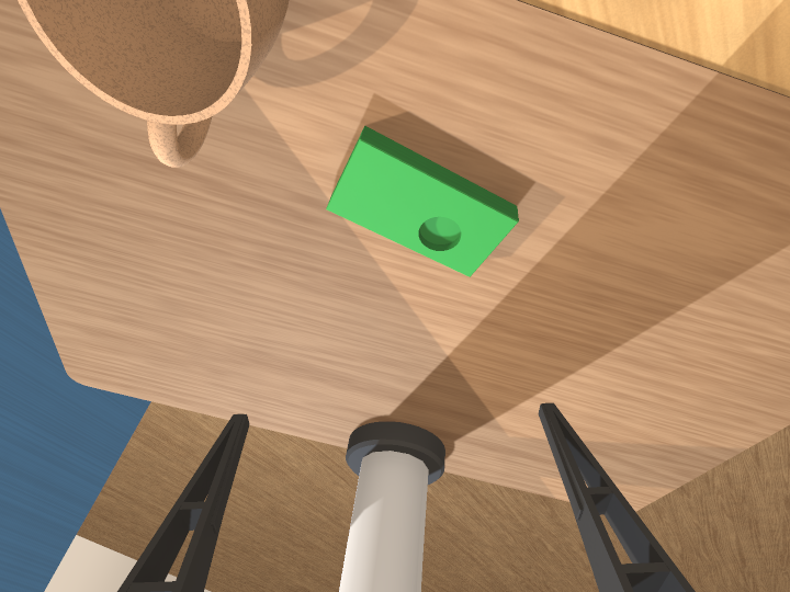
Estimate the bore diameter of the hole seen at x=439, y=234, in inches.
Approximately 0.9 inches
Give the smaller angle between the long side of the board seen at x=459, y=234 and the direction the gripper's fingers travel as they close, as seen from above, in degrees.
Approximately 28°
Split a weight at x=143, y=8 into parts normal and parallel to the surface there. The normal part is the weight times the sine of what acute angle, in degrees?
Approximately 9°
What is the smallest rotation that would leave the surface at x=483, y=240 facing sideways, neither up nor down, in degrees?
Approximately 90°
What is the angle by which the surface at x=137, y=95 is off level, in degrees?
Approximately 90°
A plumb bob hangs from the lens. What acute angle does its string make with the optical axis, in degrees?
Approximately 45°
